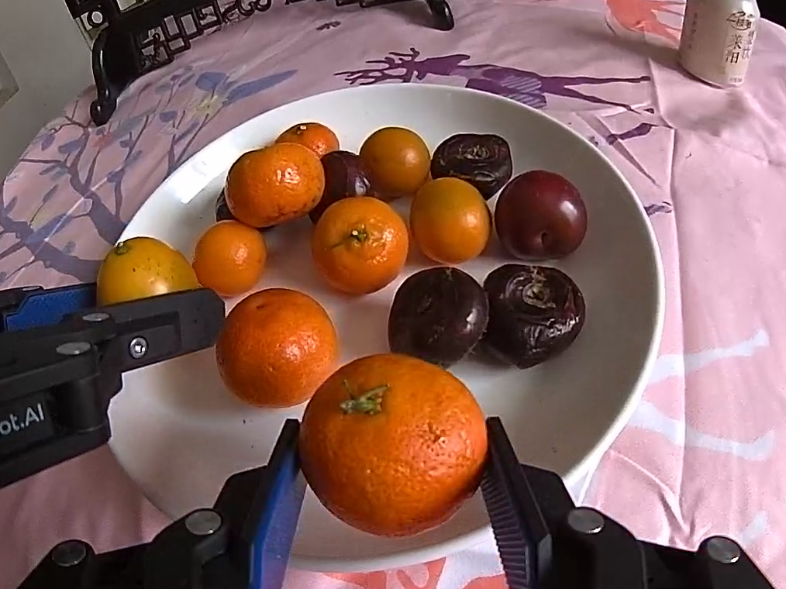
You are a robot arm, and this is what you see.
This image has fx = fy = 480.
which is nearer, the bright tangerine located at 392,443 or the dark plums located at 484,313 bright tangerine
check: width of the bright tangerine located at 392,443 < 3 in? yes
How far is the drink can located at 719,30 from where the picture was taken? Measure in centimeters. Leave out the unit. 25.8
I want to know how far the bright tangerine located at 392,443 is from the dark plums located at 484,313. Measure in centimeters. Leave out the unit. 7.8
